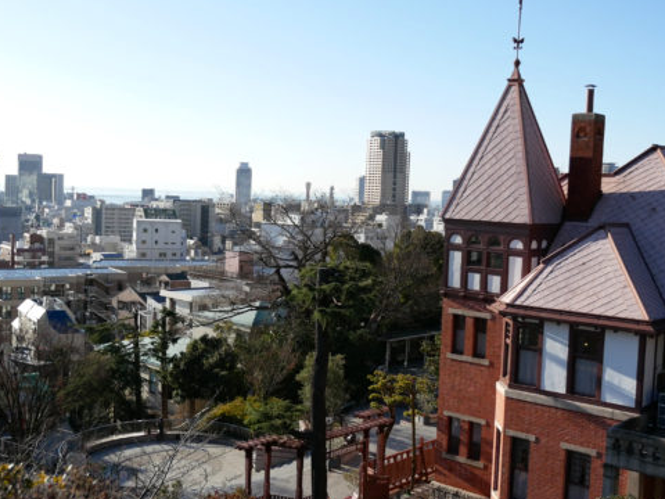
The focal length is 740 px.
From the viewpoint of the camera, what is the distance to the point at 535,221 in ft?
67.4

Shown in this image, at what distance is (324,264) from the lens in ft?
74.8

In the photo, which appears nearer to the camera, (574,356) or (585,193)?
(574,356)

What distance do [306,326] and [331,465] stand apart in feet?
38.7

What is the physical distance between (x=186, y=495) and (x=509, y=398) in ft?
33.9

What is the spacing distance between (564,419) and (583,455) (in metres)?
0.97

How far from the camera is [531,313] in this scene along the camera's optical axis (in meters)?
18.6

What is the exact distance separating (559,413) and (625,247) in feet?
15.2

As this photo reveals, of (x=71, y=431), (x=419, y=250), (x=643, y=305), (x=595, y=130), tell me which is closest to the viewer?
(x=643, y=305)

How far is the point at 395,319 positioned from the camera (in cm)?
4377

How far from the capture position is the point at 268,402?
102 feet

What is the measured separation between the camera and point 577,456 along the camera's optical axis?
59.9 ft

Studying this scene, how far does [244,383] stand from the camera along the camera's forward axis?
36925mm

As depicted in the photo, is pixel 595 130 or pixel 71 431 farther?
pixel 71 431

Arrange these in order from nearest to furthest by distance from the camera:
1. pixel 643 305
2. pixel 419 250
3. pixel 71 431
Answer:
pixel 643 305, pixel 71 431, pixel 419 250

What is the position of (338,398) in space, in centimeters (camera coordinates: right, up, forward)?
(27, -632, 3143)

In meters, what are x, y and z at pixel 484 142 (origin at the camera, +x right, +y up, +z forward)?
(4.62, 3.27, 22.45)

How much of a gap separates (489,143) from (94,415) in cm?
2123

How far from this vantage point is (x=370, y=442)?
31.1 m

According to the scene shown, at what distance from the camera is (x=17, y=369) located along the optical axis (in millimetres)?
34431

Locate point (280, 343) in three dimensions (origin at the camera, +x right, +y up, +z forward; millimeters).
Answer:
(-2672, -4821, 38291)

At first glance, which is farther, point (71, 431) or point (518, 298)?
point (71, 431)

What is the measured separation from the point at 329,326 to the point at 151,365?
26.1 m
